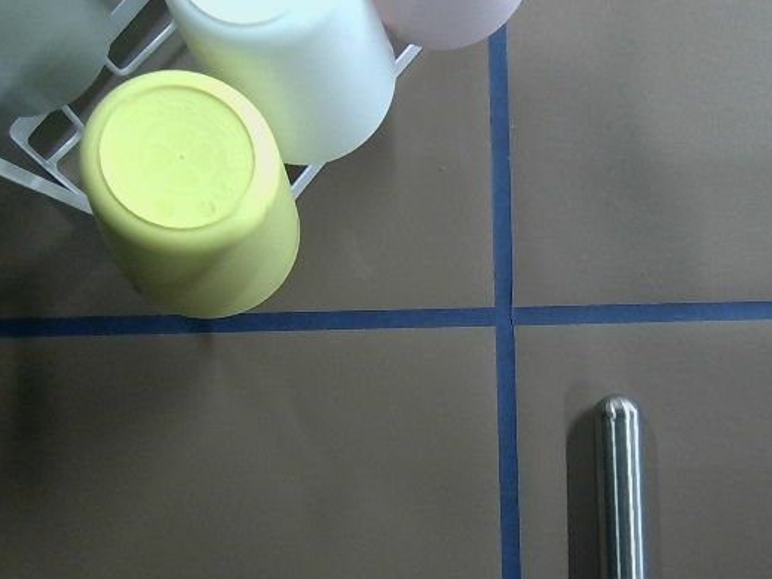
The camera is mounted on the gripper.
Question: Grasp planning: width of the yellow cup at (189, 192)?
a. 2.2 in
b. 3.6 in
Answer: a

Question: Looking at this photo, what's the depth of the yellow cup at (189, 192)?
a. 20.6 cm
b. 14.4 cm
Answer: a

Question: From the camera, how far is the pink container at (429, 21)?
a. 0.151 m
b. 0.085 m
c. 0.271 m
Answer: c

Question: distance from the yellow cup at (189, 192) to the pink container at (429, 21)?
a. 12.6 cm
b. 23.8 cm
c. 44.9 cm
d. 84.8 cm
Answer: a

